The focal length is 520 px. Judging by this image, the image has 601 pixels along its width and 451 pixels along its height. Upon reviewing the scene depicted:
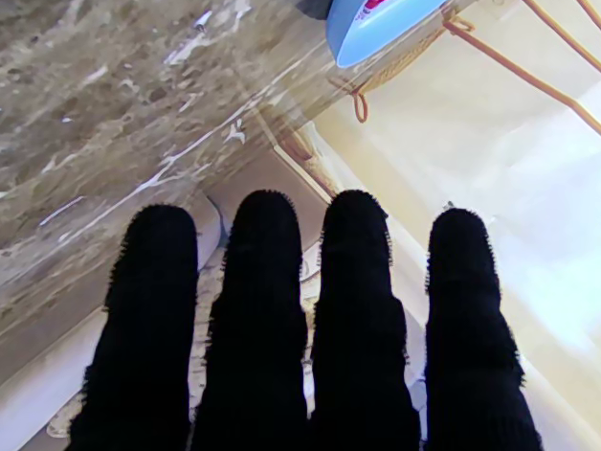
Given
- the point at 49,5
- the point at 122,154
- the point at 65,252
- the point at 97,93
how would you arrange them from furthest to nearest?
the point at 65,252
the point at 122,154
the point at 97,93
the point at 49,5

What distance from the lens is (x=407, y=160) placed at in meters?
0.561

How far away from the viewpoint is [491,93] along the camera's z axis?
0.578m

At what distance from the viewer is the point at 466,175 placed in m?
0.557

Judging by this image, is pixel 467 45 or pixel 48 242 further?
pixel 467 45

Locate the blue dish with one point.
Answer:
(373, 11)

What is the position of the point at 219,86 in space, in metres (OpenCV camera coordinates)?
(-0.041, -0.072, 0.275)

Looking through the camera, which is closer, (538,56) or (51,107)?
(51,107)

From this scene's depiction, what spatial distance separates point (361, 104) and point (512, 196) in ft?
0.633

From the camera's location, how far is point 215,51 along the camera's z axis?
233 mm

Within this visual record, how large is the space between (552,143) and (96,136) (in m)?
0.503

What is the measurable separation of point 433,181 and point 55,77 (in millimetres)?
443

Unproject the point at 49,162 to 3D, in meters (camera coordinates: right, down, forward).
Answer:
(-0.103, -0.026, 0.222)

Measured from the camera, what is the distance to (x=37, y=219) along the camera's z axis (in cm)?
27.1

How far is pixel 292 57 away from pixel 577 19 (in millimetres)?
469

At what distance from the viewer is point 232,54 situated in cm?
25.1

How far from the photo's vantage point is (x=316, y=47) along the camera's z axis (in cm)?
32.6

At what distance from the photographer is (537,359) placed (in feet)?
1.684
